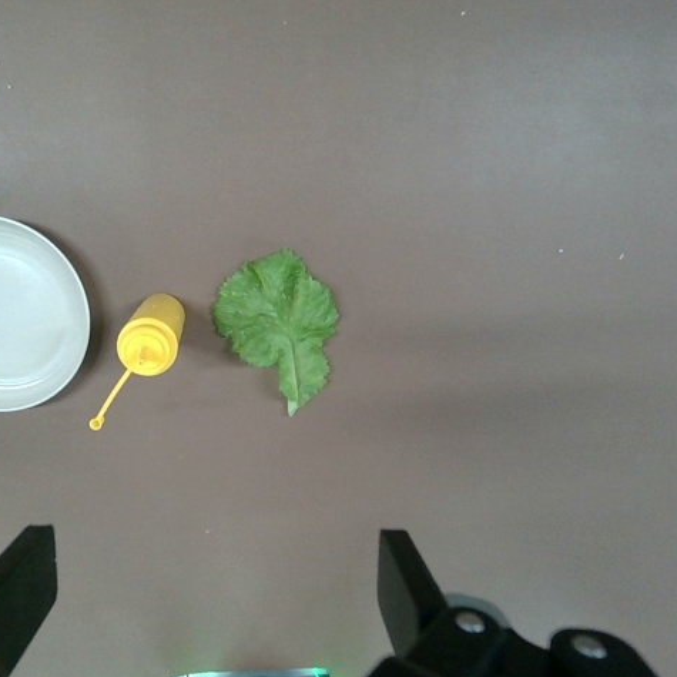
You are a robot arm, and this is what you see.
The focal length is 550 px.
### If the picture were rotated 90 degrees clockwise, would the leaf appear above or below the yellow mustard bottle seen at (151, 332)?
Below.

### If the leaf were pushed toward the left edge of the photo, would it get horizontally farther from the yellow mustard bottle seen at (151, 332)?
No.

